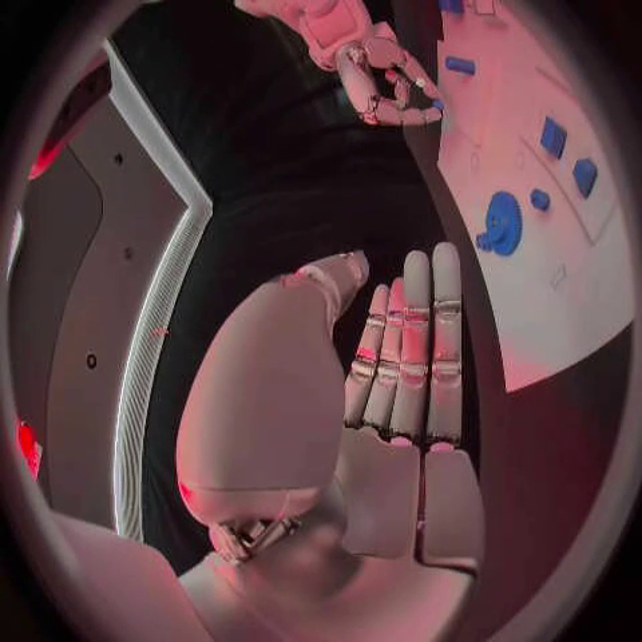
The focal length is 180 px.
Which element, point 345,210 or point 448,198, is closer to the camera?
point 448,198

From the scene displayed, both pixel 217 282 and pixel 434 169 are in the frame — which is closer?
pixel 434 169

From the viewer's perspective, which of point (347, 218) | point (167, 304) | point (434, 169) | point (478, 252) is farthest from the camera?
point (167, 304)

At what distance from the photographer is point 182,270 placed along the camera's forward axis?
4.067 feet

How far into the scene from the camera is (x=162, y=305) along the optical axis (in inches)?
42.37

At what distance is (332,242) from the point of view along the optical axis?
0.747 metres

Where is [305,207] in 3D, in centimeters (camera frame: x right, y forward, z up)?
(-9.5, 89.6, 48.5)

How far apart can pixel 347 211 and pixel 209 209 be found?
1.443 meters

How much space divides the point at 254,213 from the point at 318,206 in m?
0.505

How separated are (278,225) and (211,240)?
0.711 m

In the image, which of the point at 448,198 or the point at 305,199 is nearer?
the point at 448,198

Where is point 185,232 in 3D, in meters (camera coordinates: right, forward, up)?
(-1.182, 1.218, 0.614)

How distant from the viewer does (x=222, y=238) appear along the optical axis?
115.8 cm

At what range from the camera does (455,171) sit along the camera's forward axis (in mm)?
218

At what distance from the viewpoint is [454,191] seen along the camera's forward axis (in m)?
0.240

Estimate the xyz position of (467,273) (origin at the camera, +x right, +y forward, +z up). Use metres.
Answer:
(0.238, 0.241, 0.064)

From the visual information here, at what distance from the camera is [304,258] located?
777 mm

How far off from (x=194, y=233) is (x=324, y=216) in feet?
4.185

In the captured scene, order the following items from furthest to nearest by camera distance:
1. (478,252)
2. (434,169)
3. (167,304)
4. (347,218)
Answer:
(167,304) → (347,218) → (434,169) → (478,252)

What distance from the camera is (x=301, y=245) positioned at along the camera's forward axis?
813mm

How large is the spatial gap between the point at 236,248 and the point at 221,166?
0.716 metres

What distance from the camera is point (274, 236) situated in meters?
0.915

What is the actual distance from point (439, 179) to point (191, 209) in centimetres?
177.9
